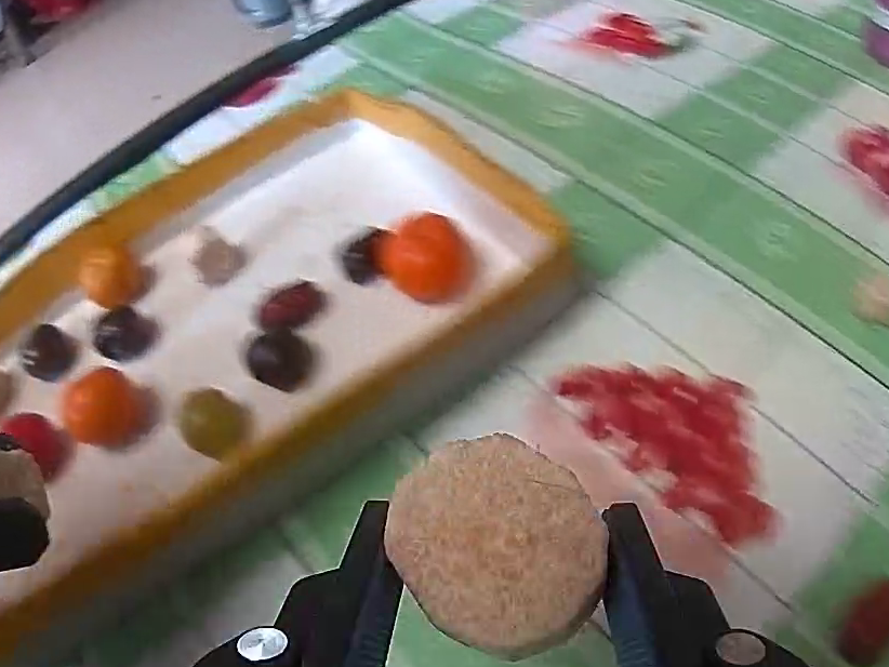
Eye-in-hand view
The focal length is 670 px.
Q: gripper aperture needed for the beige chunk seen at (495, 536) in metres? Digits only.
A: 0.033
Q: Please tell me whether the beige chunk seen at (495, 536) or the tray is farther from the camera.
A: tray
